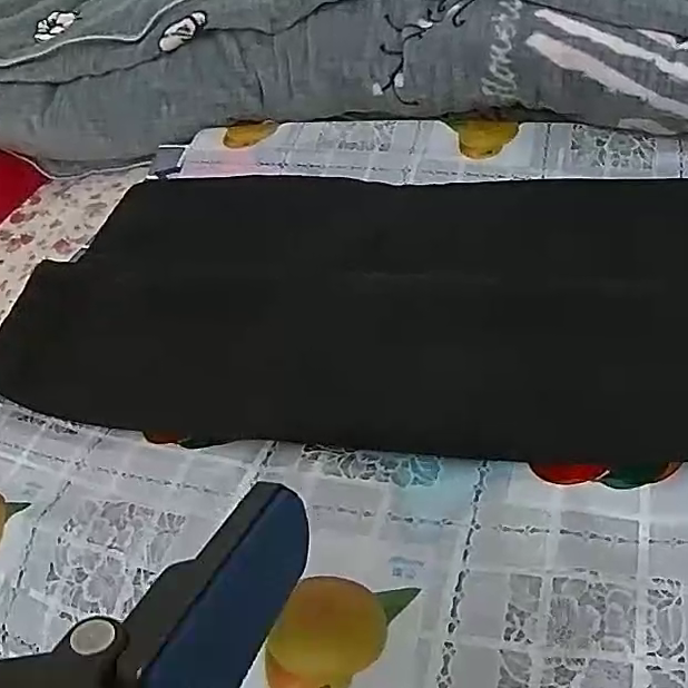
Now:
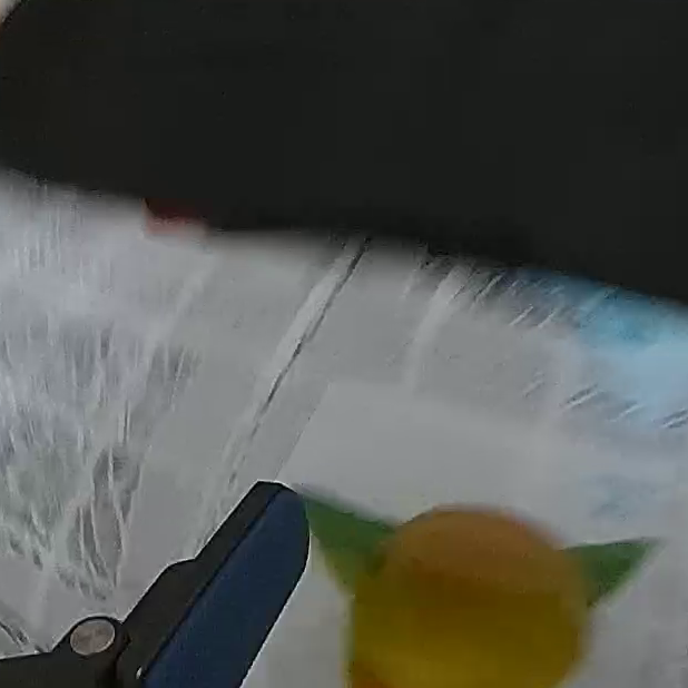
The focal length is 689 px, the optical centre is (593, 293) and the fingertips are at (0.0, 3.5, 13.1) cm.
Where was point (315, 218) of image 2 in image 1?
[242, 435]
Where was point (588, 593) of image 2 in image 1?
[386, 615]
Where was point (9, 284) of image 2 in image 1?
[63, 477]
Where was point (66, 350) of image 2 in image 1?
[107, 514]
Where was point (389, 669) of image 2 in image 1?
[287, 657]
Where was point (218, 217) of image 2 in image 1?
[186, 440]
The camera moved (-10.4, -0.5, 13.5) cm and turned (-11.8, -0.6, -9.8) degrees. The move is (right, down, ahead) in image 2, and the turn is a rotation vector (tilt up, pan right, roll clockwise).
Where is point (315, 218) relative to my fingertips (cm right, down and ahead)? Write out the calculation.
In image 1: (242, 435)
Lens distortion: too large to triangulate
Estimated depth ~ 21.4 cm
Right of the camera ~ -9.2 cm
Down from the camera ~ -2.5 cm
Offset = (right, down, depth) - fingertips = (-9.2, -2.5, 21.4) - (0.0, 3.5, 13.1) = (-9.2, -6.0, 8.3) cm
Would closing now pinch that exact spot? no
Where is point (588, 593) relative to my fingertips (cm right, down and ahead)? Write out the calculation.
In image 1: (386, 615)
Lens distortion: too large to triangulate
Estimated depth ~ 15.7 cm
Right of the camera ~ -0.1 cm
Down from the camera ~ 7.3 cm
Offset = (right, down, depth) - fingertips = (-0.1, 7.3, 15.7) - (0.0, 3.5, 13.1) = (-0.1, 3.8, 2.6) cm
Would closing now pinch that exact spot? no
